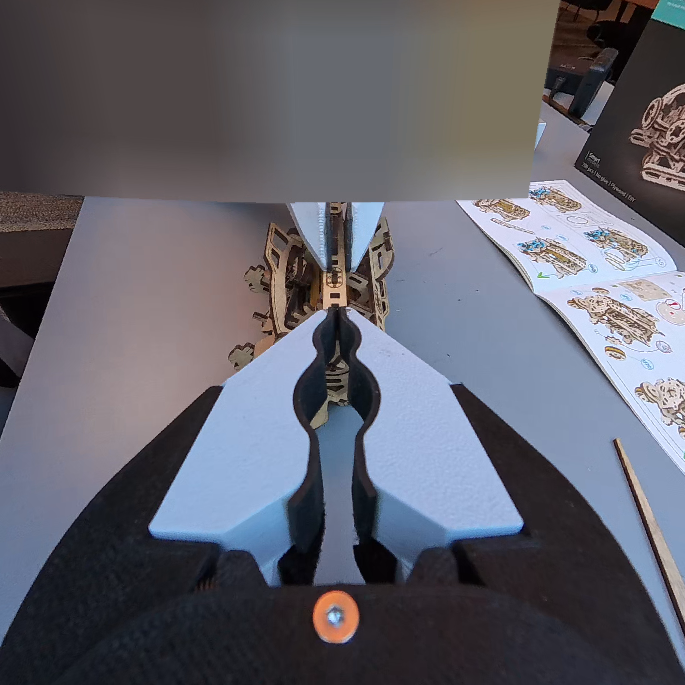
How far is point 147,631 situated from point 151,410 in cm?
17.7

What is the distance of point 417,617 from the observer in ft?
0.163

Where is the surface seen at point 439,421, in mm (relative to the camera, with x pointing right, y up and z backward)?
(21, -17, -85)

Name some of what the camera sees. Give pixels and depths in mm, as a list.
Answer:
- loose wooden stick (667, 559): 176 mm
- open instruction booklet (682, 359): 258 mm

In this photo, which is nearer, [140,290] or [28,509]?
[28,509]

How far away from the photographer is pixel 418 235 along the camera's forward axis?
0.331m

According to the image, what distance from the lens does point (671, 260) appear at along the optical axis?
329mm

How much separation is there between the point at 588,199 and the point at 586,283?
14.8 cm

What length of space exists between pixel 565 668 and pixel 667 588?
0.186 metres

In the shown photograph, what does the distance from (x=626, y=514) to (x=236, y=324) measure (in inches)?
9.32

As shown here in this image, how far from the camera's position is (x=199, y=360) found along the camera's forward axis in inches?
9.08

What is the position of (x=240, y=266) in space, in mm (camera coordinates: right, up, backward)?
(-75, 56, -287)

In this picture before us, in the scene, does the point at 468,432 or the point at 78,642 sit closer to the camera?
the point at 78,642

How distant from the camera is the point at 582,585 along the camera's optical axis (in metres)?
0.057

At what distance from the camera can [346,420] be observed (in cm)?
21.3

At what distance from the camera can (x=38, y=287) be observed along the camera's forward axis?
1.343 ft

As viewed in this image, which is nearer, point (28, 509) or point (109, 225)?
point (28, 509)

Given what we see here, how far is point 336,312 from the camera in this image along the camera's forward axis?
0.134 metres
